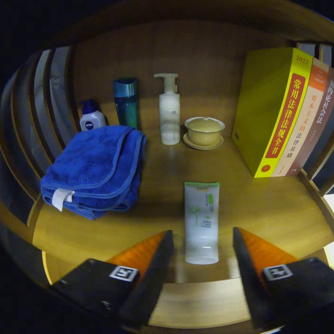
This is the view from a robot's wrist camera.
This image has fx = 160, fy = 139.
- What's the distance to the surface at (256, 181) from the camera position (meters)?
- 0.25 meters
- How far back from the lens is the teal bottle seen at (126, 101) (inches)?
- 12 inches
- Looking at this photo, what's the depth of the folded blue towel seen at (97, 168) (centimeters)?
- 21 centimeters
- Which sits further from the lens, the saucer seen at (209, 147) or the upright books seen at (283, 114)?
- The saucer
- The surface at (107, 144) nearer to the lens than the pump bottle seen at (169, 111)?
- Yes
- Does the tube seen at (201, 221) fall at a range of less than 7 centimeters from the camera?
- No
